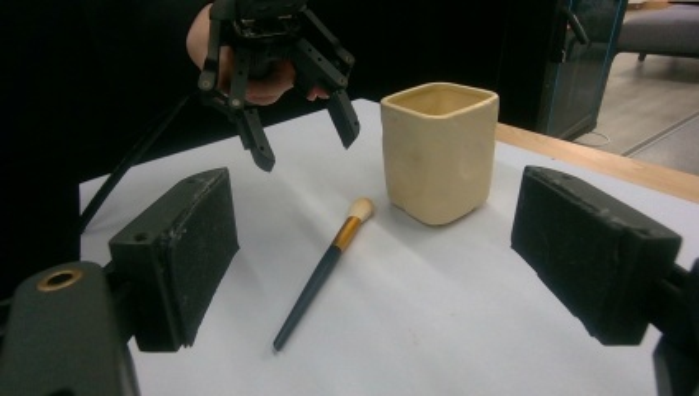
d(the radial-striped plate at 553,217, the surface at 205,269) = Radial-striped plate not visible.
camera-to-surface at 650,192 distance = 35.0 centimetres.
closer: the surface at 622,70 or the surface at 414,291 = The surface at 414,291.
cup (x, y) = 440,152
brush pixel = 325,268
